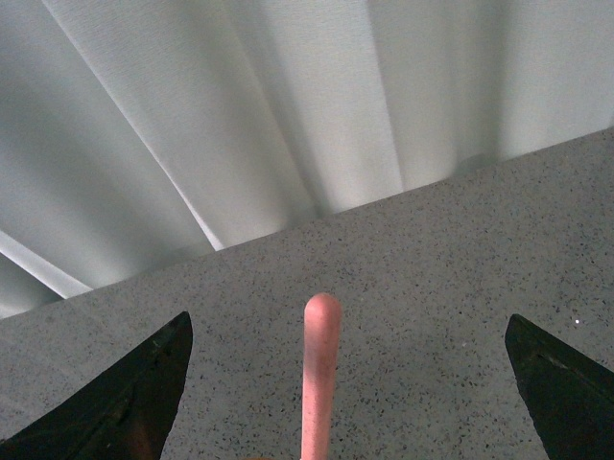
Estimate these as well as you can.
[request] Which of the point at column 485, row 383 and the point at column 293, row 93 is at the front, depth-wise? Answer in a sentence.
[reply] I'd say the point at column 485, row 383.
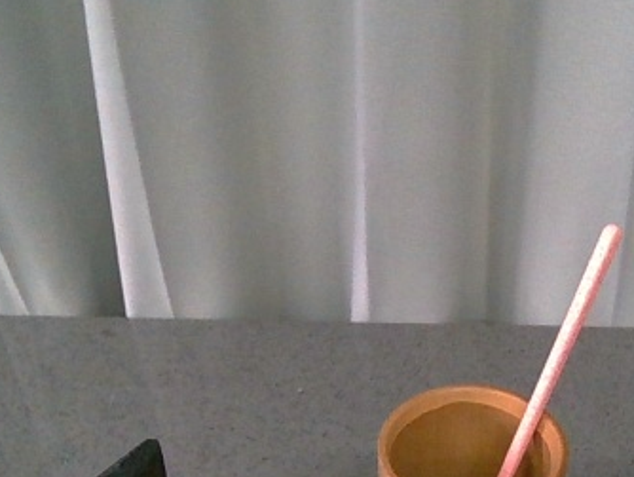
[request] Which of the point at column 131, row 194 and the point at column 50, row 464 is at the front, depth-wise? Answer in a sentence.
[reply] I'd say the point at column 50, row 464.
